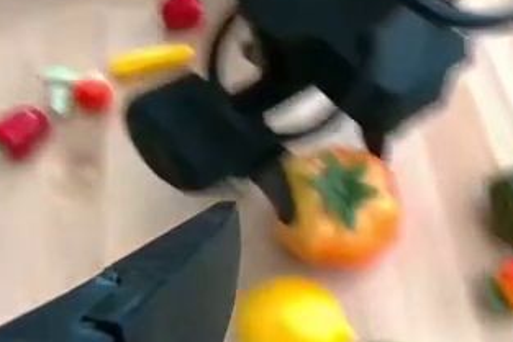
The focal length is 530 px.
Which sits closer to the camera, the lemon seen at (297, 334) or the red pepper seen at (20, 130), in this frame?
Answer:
The lemon is closer to the camera.
